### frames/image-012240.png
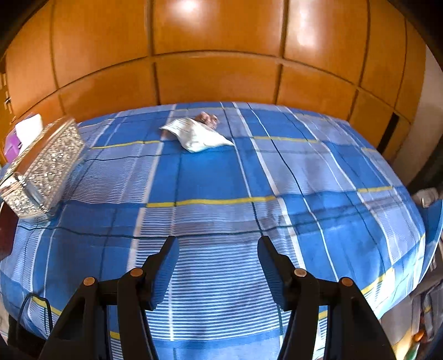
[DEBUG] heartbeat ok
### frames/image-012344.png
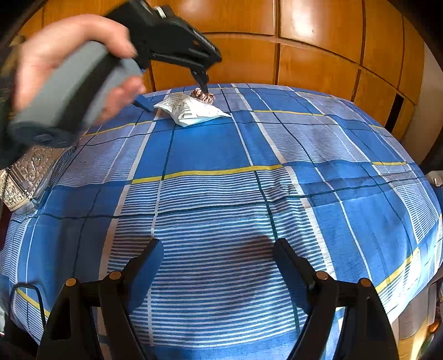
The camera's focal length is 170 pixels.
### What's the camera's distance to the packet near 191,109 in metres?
Close to 0.223 meters.

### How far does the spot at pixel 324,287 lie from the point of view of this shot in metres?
The camera is 0.057 meters from the spot at pixel 324,287.

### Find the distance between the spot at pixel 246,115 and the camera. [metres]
About 0.267 meters.

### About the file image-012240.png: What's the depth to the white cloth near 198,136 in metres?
Estimated at 0.263 meters.

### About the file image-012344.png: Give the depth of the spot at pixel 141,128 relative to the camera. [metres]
Roughly 0.255 meters.

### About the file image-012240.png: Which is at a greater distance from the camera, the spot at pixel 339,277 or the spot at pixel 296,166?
The farther one is the spot at pixel 296,166.

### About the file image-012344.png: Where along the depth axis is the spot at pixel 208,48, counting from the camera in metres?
It's roughly 0.136 meters from the lens.

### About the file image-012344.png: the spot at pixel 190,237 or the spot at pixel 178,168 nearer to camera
That's the spot at pixel 190,237.

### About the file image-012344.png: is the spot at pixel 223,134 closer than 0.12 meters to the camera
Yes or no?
no

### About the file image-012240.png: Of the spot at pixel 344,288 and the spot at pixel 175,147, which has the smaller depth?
That would be the spot at pixel 344,288.

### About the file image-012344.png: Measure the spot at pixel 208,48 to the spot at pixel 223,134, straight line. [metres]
Around 0.120 meters, point to point.

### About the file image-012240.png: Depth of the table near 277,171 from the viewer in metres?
Approximately 0.255 meters.

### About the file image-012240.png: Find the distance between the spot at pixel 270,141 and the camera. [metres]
Approximately 0.317 meters.

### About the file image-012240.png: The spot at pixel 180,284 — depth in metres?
Approximately 0.139 meters.

